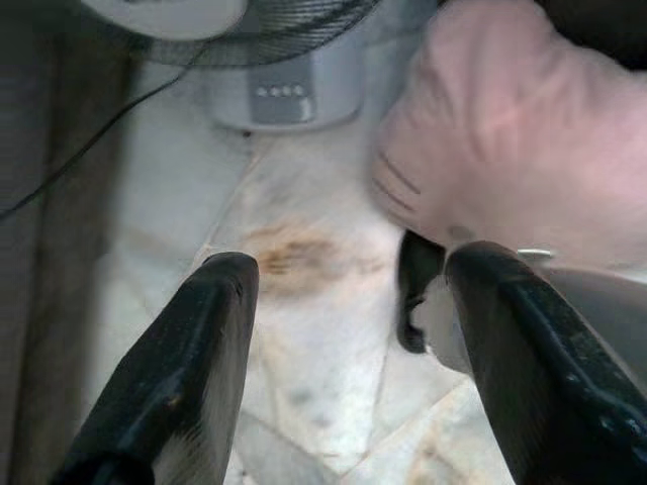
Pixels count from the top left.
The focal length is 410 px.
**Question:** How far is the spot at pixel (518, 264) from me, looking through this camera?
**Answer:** 3.2 inches

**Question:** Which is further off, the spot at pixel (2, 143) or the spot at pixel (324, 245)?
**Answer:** the spot at pixel (324, 245)

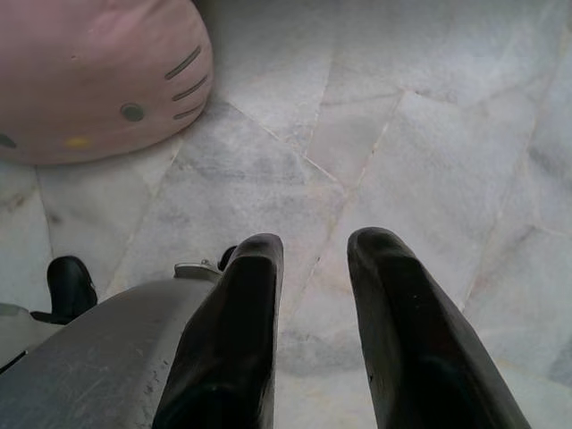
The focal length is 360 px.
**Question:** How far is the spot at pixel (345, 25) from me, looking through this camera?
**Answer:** 26.0 inches

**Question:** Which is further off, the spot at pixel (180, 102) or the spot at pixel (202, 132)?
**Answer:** the spot at pixel (202, 132)

